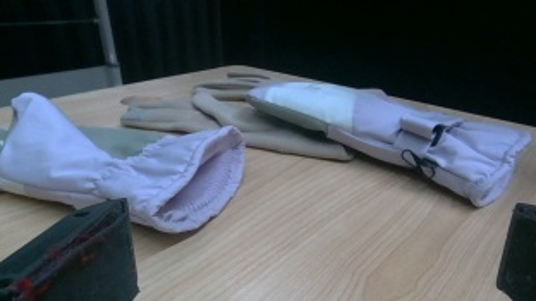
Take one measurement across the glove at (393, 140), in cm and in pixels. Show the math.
Physical size ≈ 22.7 cm
Edge pixels: (249, 102), (512, 172)
Size in pixels = sqrt((512 - 249)^2 + (172 - 102)^2) = 272 px
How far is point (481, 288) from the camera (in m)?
0.19
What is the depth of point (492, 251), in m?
0.22
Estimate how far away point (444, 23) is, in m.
0.53
